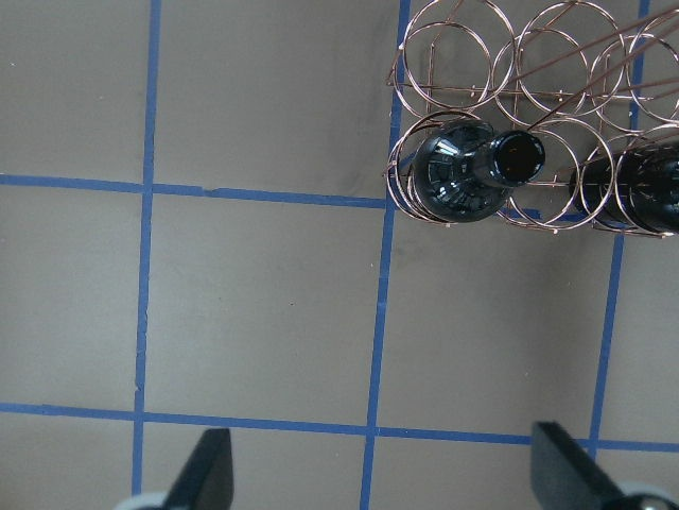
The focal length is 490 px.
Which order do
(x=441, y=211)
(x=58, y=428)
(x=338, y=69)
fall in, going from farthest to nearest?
(x=58, y=428)
(x=338, y=69)
(x=441, y=211)

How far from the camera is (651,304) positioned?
0.513 m

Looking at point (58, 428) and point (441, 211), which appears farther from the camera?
point (58, 428)

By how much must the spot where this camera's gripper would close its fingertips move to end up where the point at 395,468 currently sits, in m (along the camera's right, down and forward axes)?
(0.042, 0.173, 0.368)

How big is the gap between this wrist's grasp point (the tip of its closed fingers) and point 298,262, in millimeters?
353

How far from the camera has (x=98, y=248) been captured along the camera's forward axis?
0.500 metres

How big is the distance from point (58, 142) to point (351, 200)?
29.9 centimetres

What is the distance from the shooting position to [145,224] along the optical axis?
1.636 ft

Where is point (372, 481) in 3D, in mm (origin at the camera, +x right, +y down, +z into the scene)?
(29, 248, 529)

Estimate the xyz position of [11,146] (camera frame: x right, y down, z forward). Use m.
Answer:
(-0.336, -0.106, 0.489)

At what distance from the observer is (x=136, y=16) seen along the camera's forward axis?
47.8 centimetres

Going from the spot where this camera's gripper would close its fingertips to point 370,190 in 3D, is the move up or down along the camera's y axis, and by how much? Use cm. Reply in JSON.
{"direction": "up", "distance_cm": 12.2}

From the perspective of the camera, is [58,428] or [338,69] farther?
[58,428]

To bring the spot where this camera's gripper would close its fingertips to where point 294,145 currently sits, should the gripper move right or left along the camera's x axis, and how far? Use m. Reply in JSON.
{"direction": "left", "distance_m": 0.063}

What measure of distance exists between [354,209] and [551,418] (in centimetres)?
30.6

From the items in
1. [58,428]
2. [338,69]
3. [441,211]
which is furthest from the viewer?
[58,428]

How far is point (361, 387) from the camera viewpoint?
0.518 meters

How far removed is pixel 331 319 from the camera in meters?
0.511

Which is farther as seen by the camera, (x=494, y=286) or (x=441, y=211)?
(x=494, y=286)

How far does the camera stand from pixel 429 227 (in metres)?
0.502

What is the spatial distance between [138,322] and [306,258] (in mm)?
186

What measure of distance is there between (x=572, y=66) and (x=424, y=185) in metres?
0.267

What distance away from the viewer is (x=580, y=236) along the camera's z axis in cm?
50.5

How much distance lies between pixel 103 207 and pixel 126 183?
0.035 m

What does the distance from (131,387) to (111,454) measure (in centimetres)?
7.8

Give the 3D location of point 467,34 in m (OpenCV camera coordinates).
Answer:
(0.120, -0.215, 0.485)

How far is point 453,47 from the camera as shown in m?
0.485
